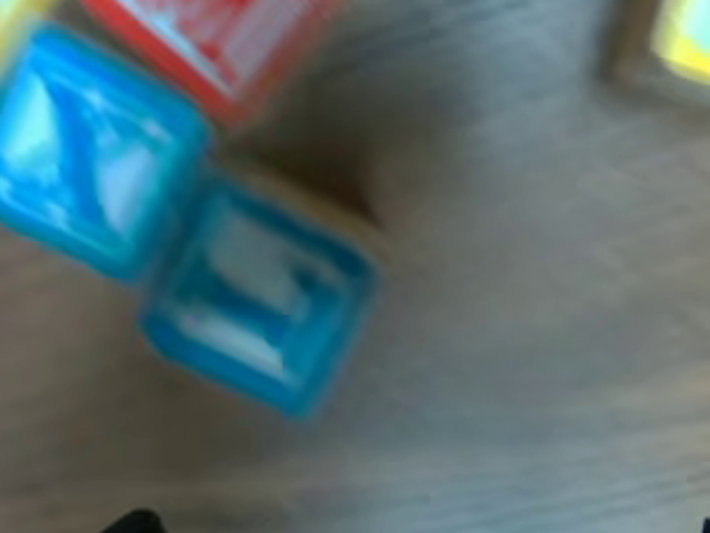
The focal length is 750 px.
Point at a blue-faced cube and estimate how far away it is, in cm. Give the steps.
Location: (86, 145)
Opposite edges: (39, 241), (133, 70)
Size in the image = sqrt((133 - 39)**2 + (241 - 70)**2) = 195 px
Real size ~ 3.1 cm
Depth = focal length * real size / size in the image = 750 * 3.1 / 195 = 11.9 cm
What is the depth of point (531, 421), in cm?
16.0
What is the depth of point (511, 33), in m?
0.142
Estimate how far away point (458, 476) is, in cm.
16.3
